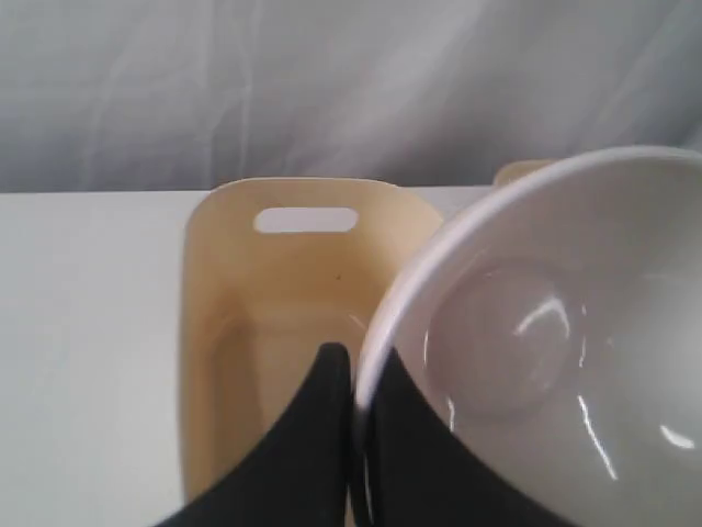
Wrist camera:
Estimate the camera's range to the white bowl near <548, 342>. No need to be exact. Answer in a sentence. The white bowl near <548, 342> sits about 16 centimeters away.
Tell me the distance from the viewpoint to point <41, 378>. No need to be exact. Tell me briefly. Around 40 centimeters.
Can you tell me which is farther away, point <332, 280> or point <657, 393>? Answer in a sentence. Point <332, 280> is further away.
